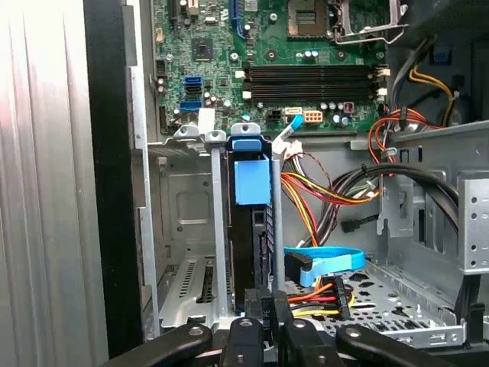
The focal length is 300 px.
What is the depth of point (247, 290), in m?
0.15
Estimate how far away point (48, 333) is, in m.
0.34
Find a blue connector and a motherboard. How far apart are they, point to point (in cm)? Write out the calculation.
Blue connector: pixel (187, 106), depth ≈ 31.4 cm
Motherboard: pixel (260, 61), depth ≈ 32.1 cm
Difference in the image plane ≈ 9.1 cm
Depth difference = 32.1 − 31.4 = 0.7 cm
Distance = √(difference in the image plane² + depth difference²) = √(9.1² + 0.7²) = 9.1 cm
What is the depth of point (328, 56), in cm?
32.6
